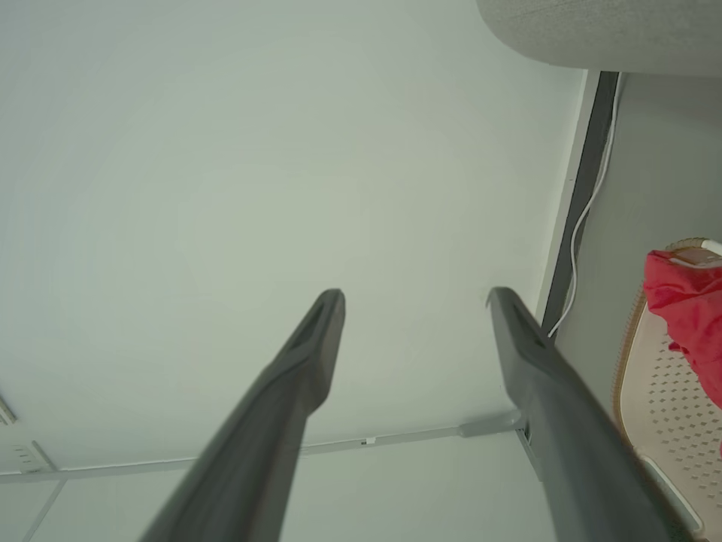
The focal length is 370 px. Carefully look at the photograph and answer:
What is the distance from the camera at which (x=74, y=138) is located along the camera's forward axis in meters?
0.560

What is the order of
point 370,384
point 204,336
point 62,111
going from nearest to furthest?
point 62,111 < point 204,336 < point 370,384

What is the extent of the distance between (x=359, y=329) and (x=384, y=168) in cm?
33.5

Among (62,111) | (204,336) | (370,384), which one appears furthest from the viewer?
(370,384)

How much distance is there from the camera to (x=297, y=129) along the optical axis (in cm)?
57.3

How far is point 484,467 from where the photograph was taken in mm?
808

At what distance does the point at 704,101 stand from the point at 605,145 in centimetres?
18.3

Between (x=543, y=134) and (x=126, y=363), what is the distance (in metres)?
0.880

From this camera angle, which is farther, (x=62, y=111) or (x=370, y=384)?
(x=370, y=384)

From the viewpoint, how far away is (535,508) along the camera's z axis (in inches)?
28.12

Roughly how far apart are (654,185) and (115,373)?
100.2 cm

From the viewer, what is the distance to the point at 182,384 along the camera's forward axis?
31.87 inches

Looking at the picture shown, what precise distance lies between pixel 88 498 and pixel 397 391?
27.76 inches

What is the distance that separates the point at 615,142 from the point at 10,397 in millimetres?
1225

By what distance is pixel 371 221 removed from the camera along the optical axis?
0.655m

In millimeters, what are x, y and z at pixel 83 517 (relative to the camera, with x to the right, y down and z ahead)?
(-576, 512, 811)

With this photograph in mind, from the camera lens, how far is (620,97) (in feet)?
1.722

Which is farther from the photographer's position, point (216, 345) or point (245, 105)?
point (216, 345)

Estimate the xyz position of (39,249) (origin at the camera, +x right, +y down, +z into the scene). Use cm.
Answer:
(-51.5, -3.5, 64.3)

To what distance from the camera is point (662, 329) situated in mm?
371

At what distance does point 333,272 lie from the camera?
70.3 centimetres

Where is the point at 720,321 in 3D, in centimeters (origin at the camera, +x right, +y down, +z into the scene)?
(28.5, 4.0, 25.9)

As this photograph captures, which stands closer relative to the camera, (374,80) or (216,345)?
(374,80)
